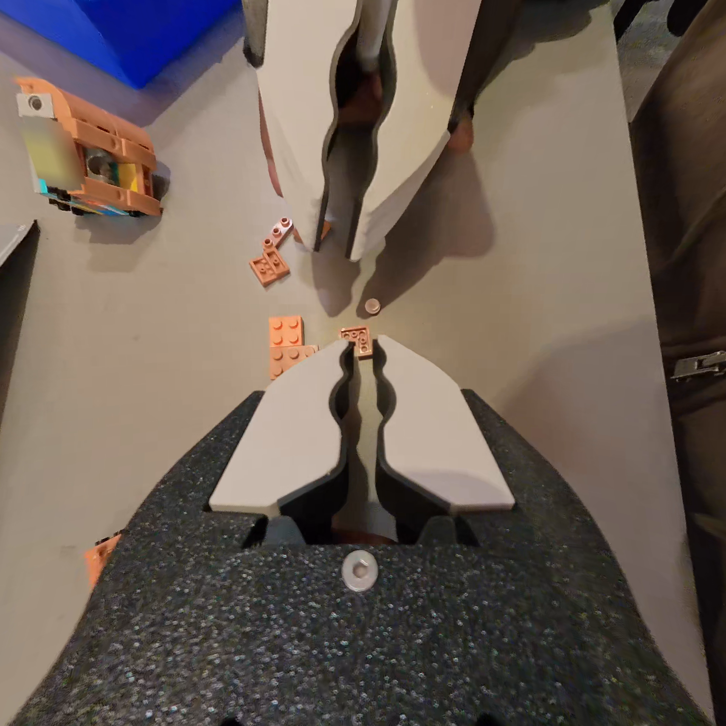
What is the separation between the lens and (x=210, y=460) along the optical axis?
73 millimetres

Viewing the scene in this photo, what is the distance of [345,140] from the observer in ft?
0.625

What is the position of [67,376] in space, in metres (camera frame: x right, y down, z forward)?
(-0.151, 0.007, 0.155)

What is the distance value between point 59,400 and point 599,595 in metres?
0.218

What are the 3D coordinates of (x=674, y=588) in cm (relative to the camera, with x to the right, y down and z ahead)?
(13.4, 9.7, 13.2)

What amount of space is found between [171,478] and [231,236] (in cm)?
14.9

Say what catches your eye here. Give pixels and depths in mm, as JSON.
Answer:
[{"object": "part-built brown hull", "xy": [98, 157], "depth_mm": 152}, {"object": "matte grey tabletop", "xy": [530, 314], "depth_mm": 162}]

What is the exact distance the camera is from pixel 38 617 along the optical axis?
13.0 cm

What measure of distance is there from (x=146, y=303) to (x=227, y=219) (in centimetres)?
6.5

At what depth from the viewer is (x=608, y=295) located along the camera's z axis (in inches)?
6.48

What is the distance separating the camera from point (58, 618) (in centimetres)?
13.0

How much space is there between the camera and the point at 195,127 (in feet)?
0.635

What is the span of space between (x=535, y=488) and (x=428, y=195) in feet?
0.561

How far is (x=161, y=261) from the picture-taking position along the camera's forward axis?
0.171 metres

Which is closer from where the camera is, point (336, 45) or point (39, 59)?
point (336, 45)

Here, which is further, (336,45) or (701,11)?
(701,11)

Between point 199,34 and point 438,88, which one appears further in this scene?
point 199,34

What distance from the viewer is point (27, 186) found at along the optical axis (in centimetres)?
18.3
